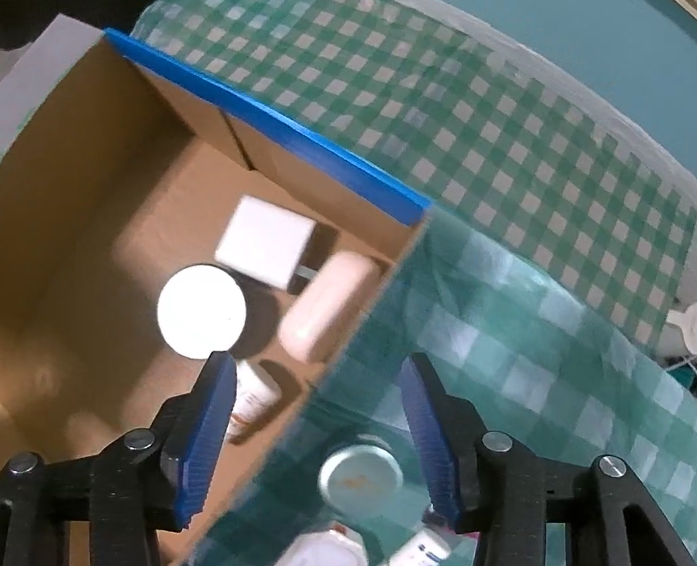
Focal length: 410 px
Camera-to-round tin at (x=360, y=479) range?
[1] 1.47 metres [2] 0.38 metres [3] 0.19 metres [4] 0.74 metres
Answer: 3
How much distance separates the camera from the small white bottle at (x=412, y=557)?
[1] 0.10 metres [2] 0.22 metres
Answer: 2
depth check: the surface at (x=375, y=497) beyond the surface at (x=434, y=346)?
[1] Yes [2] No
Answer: 2
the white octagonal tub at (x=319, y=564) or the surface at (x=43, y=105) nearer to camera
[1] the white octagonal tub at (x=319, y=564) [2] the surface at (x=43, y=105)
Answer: 2
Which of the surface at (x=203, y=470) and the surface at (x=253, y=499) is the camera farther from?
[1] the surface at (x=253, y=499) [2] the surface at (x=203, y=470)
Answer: 1
